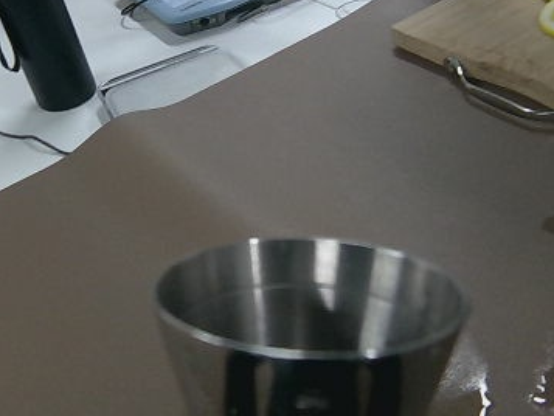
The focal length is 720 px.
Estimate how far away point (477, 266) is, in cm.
37.3
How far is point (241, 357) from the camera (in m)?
0.165
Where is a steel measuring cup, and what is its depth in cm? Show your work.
Location: (312, 393)
Edge pixels: (176, 376), (441, 376)
Span in the image = 441 - 176 = 265 px
True span ≈ 6.6 cm
Depth = focal length × true span / span in the image = 720 × 6.6 / 265 = 17.9 cm
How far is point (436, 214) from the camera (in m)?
0.408
